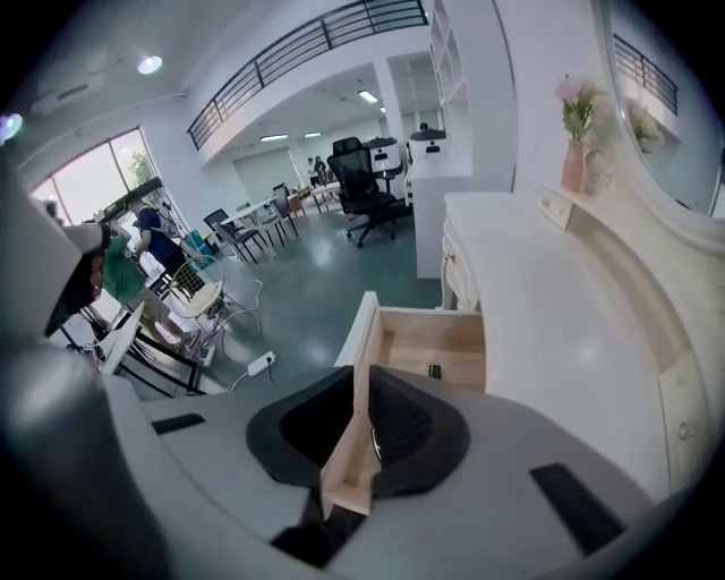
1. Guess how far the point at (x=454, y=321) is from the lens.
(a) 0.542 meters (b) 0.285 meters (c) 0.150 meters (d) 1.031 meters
b
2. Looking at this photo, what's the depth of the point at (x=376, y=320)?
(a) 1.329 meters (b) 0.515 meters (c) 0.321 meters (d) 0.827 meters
c
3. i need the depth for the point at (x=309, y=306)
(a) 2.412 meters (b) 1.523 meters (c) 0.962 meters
b
